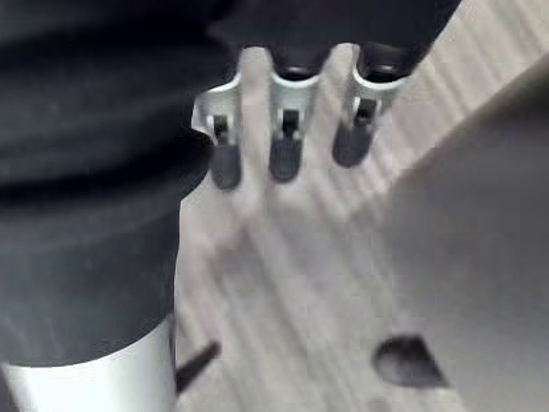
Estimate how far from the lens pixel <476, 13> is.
That's 56.5cm.

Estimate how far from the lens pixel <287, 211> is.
That's 60.6cm.

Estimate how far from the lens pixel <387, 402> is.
That's 55.9cm.

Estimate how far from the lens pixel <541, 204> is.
That's 10.0cm.

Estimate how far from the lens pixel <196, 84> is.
That's 6.4cm.

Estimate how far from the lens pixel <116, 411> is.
That's 7.0cm.

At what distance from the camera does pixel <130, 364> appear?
I'd estimate 7.1cm.

